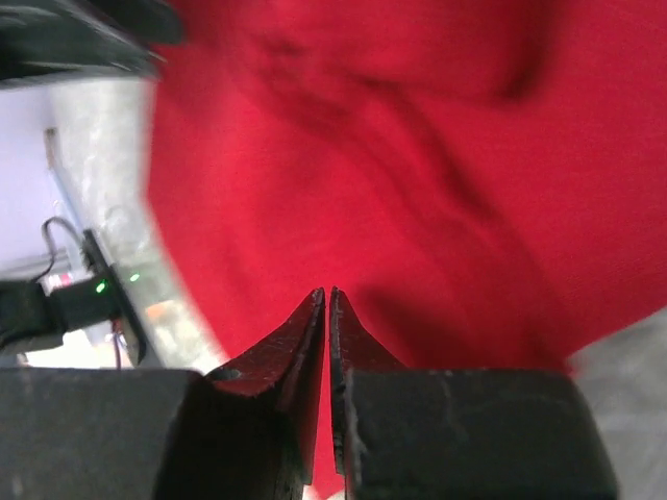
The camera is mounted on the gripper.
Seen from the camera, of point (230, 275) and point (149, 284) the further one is point (149, 284).
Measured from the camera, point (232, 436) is 4.0 cm away.
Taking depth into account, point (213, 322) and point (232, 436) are 24.0 cm apart.
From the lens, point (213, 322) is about 26.7 cm away.
